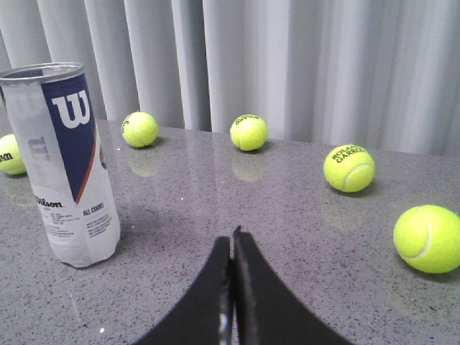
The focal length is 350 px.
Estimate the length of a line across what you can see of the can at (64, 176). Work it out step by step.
Real span: about 21.3 cm
Edge pixels: (38, 65), (86, 266)
Span in the image = sqrt((86 - 38)^2 + (266 - 65)^2) = 207 px
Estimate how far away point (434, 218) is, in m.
0.34
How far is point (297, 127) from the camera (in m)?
0.71
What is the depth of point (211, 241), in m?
0.42
